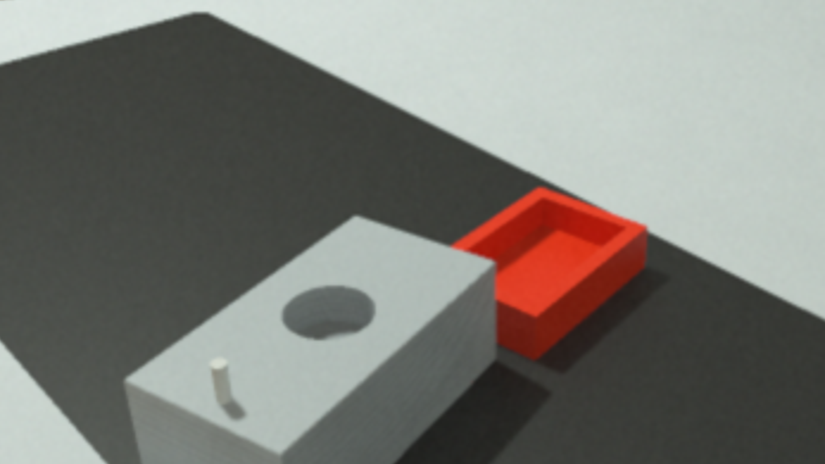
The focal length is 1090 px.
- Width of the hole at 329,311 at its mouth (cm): 3.6 cm
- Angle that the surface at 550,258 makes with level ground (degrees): 0 deg
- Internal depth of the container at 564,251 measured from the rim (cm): 1.6 cm
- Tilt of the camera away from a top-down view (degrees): 59 deg
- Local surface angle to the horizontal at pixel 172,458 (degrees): 90 deg
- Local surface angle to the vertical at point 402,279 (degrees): 90 deg
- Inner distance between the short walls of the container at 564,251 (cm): 7.9 cm
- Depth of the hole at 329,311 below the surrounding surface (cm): 1.7 cm
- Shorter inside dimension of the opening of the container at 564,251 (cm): 4.9 cm
